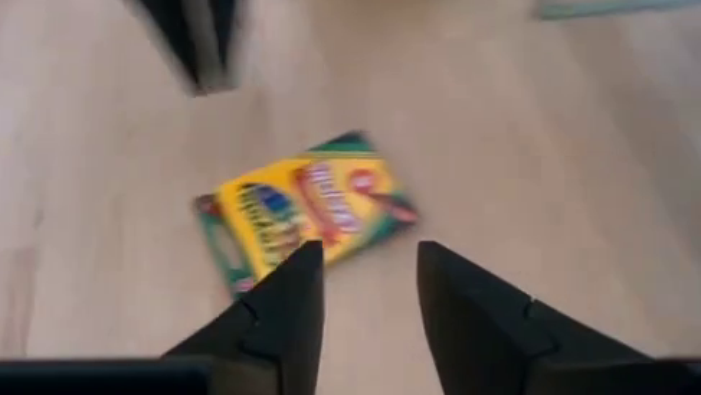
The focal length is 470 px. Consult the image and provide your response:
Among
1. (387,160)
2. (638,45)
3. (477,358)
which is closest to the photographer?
(477,358)

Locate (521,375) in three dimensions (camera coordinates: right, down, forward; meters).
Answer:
(0.022, 0.023, 0.062)

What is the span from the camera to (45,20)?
1.122 ft

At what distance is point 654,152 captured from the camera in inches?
12.62

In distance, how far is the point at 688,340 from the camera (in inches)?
10.27

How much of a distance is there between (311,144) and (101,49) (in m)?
0.176

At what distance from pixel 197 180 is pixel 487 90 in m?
0.210

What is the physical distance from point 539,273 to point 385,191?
100 mm

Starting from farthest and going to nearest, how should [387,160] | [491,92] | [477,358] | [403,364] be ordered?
[491,92] → [387,160] → [403,364] → [477,358]

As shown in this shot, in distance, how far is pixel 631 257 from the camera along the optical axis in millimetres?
282

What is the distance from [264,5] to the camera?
14.33 inches

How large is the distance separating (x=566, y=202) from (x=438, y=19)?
0.174 m

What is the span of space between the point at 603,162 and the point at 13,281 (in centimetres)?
36.5

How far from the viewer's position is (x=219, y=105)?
1.030 ft

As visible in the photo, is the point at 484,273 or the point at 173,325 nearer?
the point at 484,273

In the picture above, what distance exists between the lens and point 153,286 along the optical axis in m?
0.253

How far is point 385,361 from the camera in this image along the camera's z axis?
24.4 centimetres

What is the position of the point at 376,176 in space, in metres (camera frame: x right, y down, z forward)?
(0.016, -0.013, 0.286)

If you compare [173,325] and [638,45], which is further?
[638,45]

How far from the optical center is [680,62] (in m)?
0.363

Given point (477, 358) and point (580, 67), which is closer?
point (477, 358)

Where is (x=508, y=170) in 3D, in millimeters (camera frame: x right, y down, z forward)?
(102, -17, 305)

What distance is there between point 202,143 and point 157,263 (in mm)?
83
